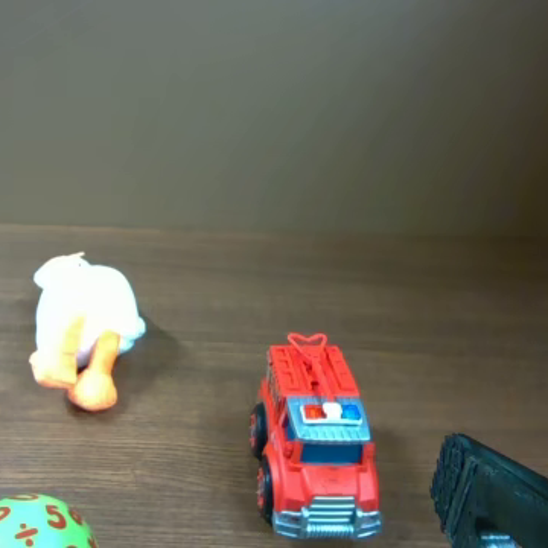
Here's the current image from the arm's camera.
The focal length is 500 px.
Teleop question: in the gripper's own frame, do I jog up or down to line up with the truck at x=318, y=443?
down
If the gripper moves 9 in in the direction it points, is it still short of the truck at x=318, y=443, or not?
no
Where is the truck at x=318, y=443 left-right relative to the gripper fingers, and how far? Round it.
2 in to the right
